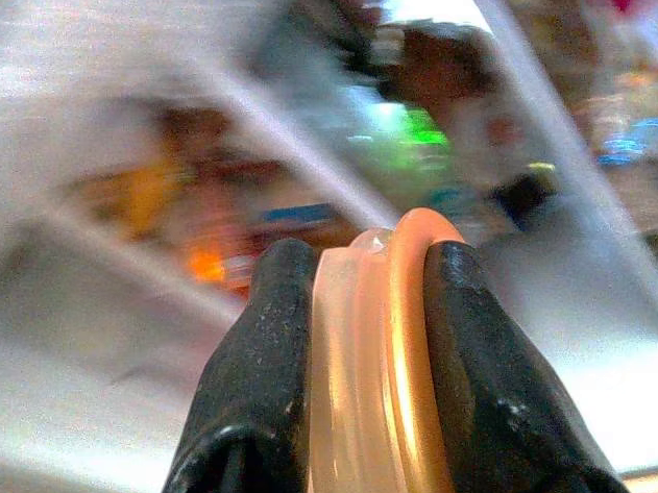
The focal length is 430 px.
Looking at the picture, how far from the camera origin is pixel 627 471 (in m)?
0.47

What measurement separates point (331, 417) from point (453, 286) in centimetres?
3.2

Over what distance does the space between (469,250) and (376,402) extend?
3.9 centimetres

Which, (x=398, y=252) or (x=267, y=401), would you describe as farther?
(x=398, y=252)

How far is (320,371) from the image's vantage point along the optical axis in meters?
0.08

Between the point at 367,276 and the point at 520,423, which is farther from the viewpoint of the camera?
the point at 367,276

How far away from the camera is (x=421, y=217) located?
0.11 meters

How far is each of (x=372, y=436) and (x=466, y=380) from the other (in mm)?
19

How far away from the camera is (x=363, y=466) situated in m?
0.07

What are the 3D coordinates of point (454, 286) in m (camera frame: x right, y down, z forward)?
(0.022, 0.007, 0.076)

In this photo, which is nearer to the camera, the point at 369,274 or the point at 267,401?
the point at 267,401

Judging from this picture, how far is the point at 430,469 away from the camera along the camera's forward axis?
6.5 cm

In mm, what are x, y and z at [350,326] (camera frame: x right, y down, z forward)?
(4, 15, 80)

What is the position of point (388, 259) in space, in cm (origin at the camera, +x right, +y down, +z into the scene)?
(1.2, 0.3, 8.7)

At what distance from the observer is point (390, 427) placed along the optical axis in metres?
0.07

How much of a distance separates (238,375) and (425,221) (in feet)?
0.21

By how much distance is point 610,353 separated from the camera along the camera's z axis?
517mm

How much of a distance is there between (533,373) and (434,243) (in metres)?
0.04

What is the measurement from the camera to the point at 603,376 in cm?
51.2

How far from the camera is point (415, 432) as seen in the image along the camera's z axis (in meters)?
0.07
